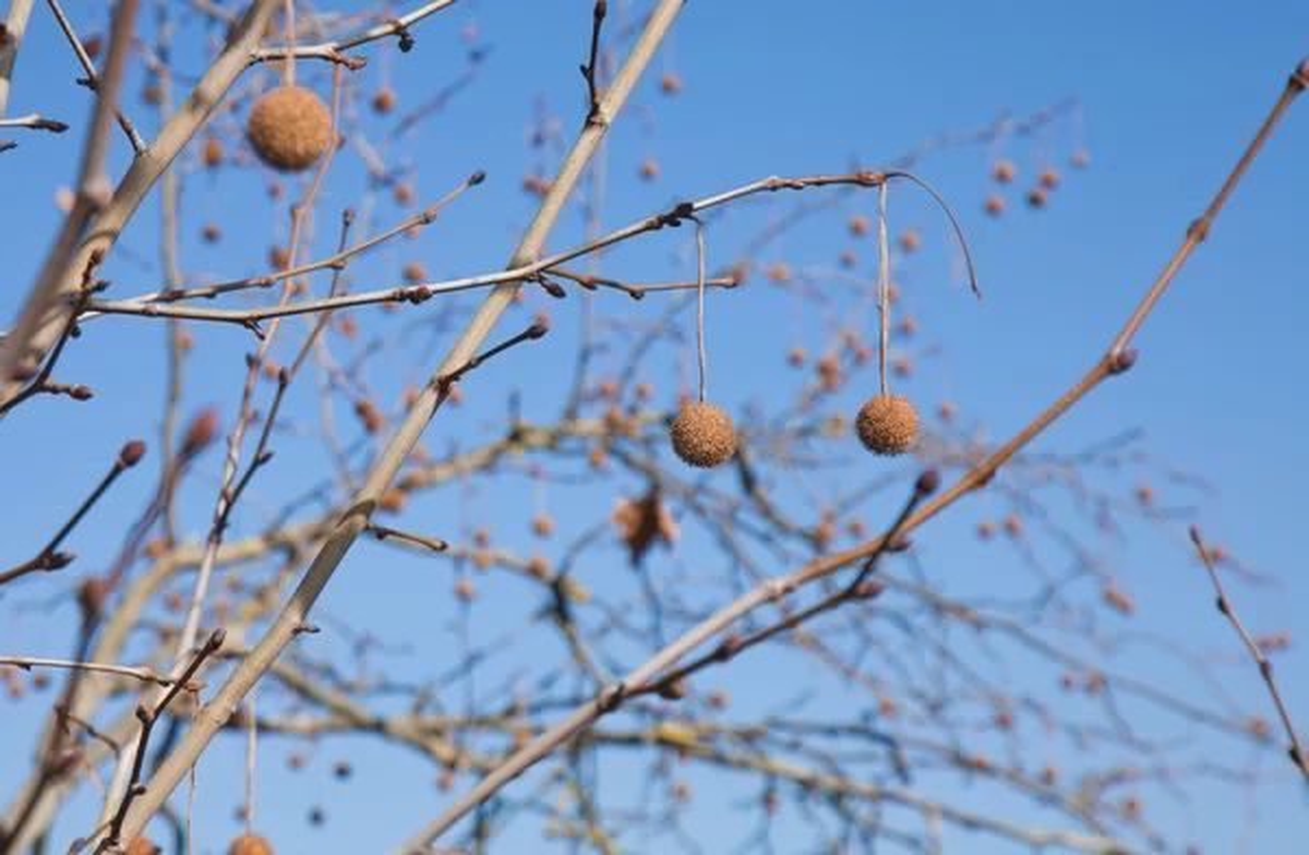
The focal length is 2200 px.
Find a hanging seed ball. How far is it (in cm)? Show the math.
Pixel: (289, 129)
Edge pixels: (284, 86), (295, 171)
Size in pixels = √((295 − 284)² + (171 − 86)²) = 86 px
True size ≈ 3.2 cm
Distance = focal length × true size ÷ size in pixels = 2200 × 3.2 ÷ 86 = 81.9 cm
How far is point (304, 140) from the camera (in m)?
0.827
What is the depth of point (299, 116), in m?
0.825
